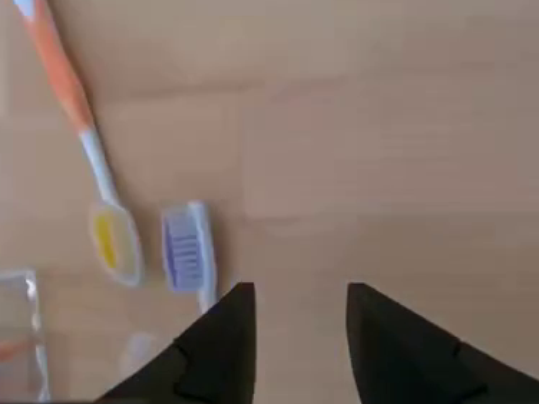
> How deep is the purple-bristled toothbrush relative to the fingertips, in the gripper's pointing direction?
6.5 cm
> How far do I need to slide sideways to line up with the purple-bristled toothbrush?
3.8 cm left
